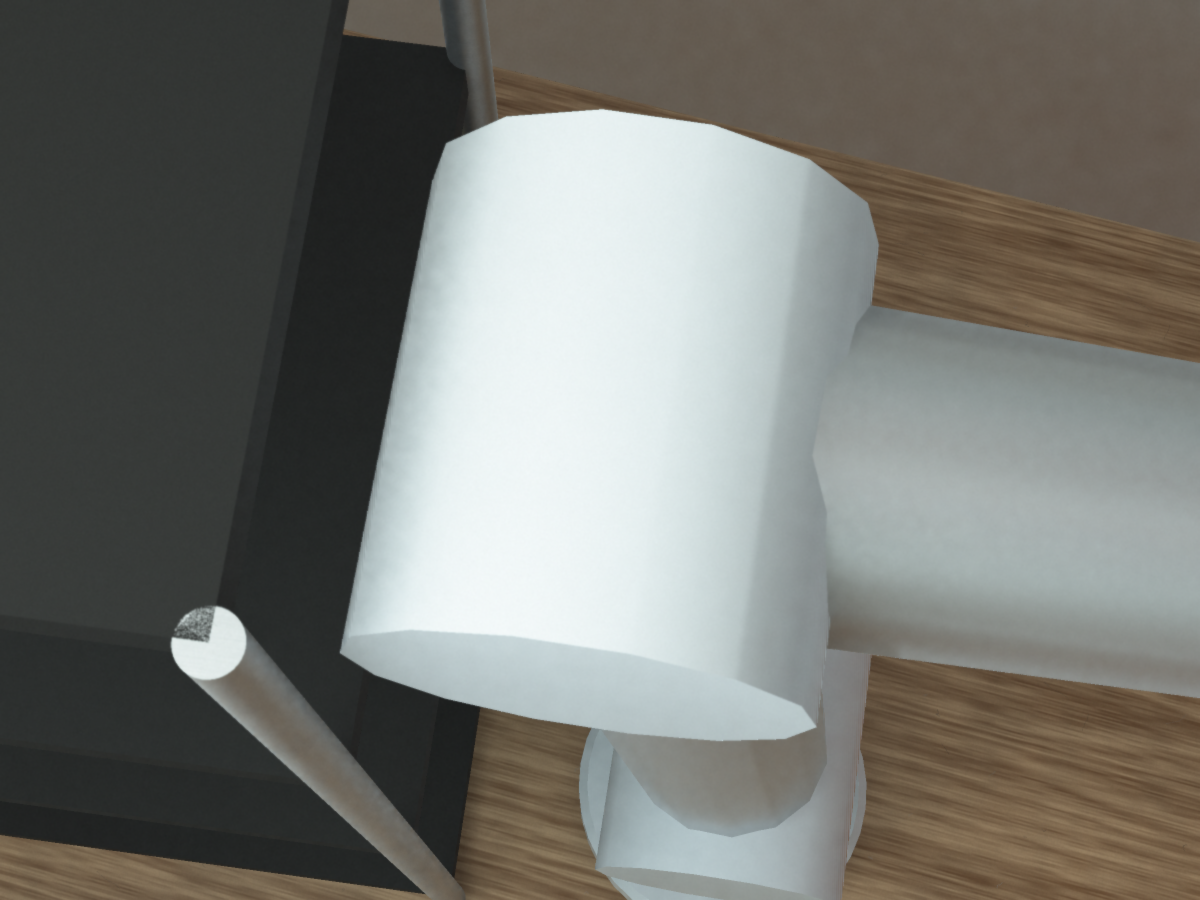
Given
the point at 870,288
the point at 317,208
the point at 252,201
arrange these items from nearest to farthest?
the point at 252,201
the point at 870,288
the point at 317,208

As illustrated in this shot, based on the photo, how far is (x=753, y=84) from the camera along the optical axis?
1.577 m

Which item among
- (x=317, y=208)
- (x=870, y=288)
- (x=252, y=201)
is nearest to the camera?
(x=252, y=201)

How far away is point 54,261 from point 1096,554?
22.3 centimetres

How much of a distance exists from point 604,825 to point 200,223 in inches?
20.02

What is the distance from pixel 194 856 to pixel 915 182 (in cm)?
49.7

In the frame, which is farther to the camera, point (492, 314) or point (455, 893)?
point (455, 893)

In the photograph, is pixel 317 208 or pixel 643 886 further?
pixel 643 886

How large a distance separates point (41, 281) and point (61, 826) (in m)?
0.634

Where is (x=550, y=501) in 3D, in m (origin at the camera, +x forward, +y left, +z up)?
(0.400, 0.010, -0.010)

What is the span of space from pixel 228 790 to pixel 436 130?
283mm

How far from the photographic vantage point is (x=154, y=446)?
385 mm

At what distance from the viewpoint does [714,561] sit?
403 millimetres

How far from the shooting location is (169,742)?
0.575 m

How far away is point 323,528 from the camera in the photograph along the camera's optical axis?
23.32 inches

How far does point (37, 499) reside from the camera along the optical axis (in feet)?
1.255

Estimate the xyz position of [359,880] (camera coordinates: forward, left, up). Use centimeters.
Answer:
(96.8, 11.2, -20.1)

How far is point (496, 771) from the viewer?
99.8cm

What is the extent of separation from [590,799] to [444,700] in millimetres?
87

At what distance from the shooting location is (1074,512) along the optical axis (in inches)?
17.30

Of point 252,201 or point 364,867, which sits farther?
point 364,867

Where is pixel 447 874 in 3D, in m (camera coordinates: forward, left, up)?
(0.868, 0.064, -0.178)

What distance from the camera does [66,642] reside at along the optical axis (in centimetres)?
58.3
